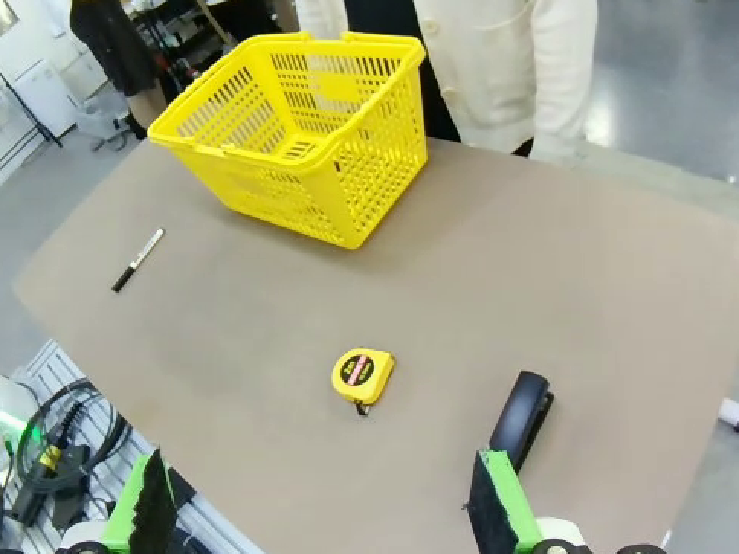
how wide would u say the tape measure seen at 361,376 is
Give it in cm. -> 5.8
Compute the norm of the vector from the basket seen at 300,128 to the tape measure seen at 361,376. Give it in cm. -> 48.0
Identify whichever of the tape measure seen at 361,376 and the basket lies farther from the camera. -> basket
